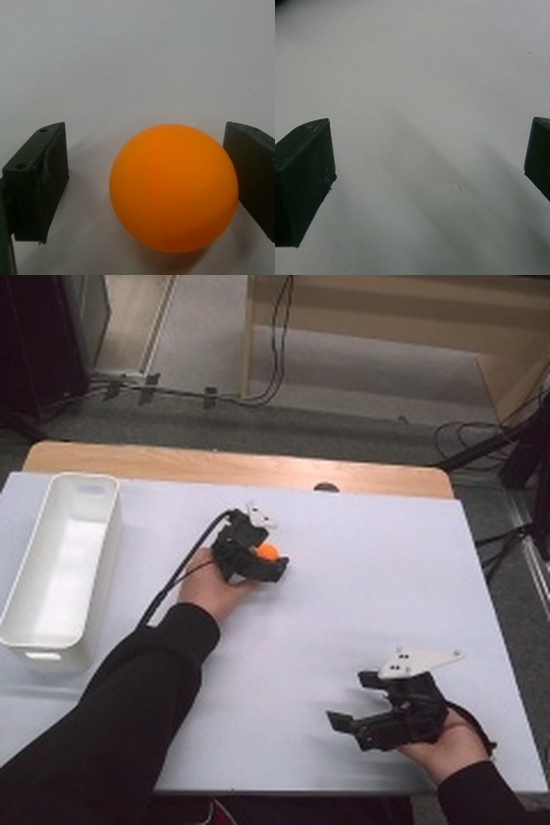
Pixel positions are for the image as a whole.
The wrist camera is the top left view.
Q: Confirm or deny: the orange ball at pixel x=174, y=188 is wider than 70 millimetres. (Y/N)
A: N
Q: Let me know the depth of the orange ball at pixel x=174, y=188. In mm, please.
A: 68
